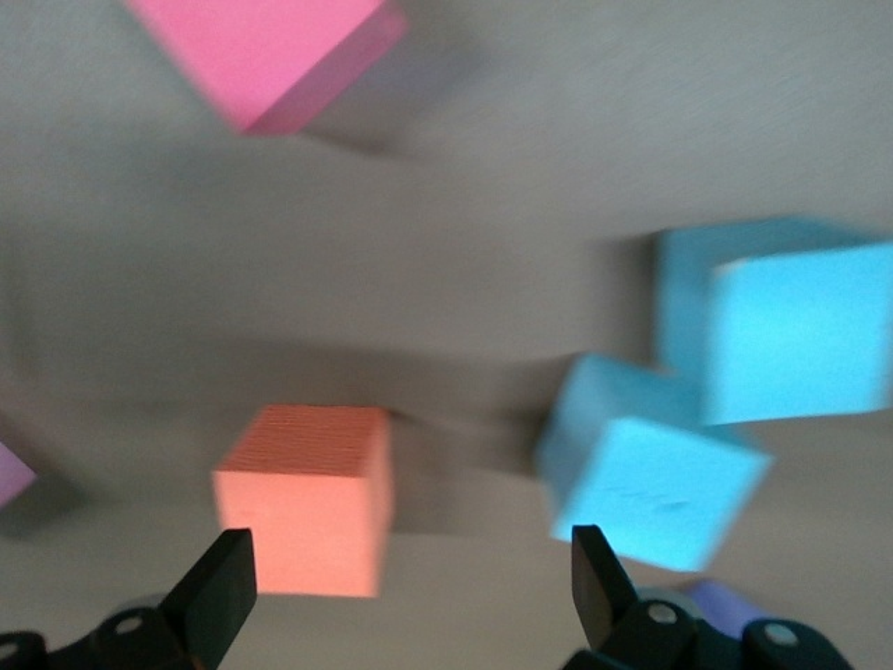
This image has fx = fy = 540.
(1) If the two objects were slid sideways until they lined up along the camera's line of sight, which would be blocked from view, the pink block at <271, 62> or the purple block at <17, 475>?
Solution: the purple block
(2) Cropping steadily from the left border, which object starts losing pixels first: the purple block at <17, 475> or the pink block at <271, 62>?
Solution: the purple block
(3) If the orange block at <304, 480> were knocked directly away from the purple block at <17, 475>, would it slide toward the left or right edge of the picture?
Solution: right
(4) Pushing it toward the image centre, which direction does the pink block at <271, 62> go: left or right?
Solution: right
